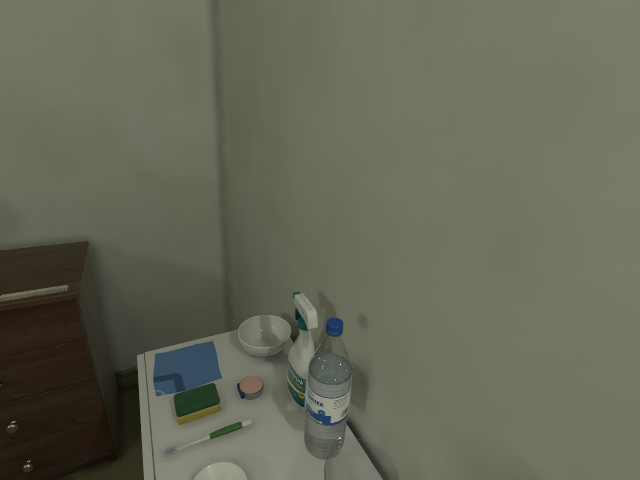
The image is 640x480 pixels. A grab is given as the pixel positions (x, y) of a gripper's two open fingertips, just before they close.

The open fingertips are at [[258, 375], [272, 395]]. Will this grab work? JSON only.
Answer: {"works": false, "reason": "slips"}

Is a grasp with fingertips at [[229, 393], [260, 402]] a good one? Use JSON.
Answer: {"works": false, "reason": "slips"}

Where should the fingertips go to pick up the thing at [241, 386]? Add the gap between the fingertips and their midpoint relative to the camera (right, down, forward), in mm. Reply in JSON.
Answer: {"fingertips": [[232, 391], [268, 387]], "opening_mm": 90, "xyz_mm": [-174, 375, 875]}

